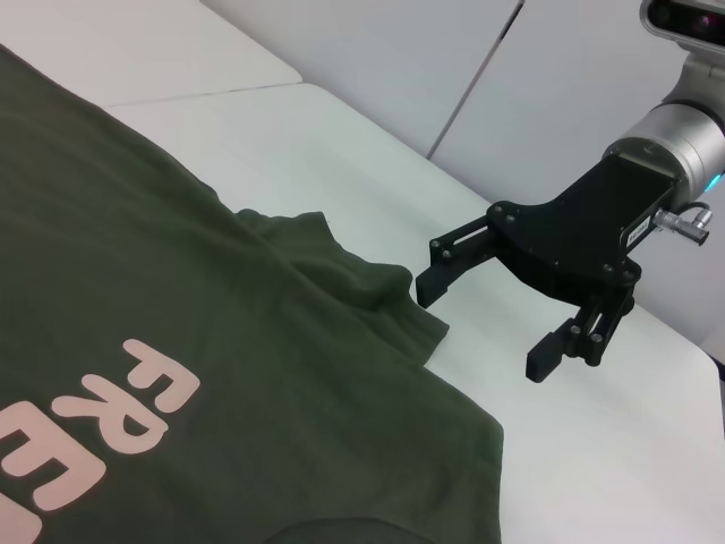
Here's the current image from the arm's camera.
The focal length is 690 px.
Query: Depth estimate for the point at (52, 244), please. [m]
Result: 0.401 m
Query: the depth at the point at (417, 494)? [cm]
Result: 37.7 cm
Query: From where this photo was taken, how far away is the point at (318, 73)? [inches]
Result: 34.2 in
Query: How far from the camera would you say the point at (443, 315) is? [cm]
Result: 55.1 cm
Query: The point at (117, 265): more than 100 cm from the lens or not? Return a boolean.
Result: False
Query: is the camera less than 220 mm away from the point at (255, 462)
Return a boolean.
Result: False
